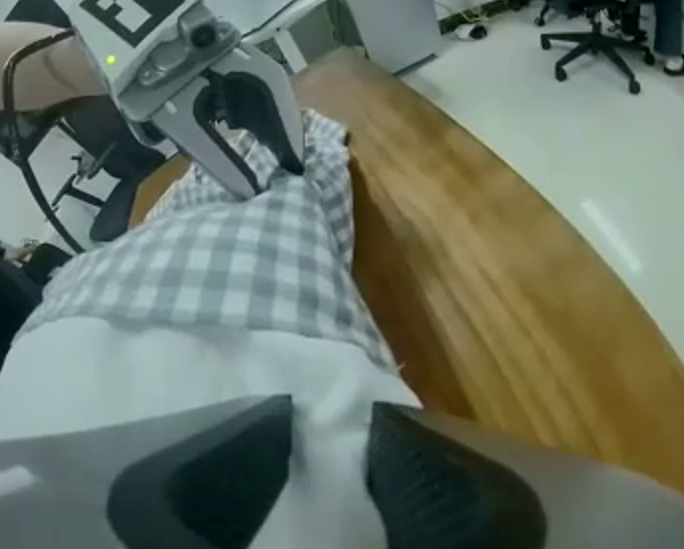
depth of the spot at (174, 68) (cm):
17.6
camera range to the spot at (222, 58) (cm):
19.1
distance camera to the spot at (369, 20) (cm):
131.4
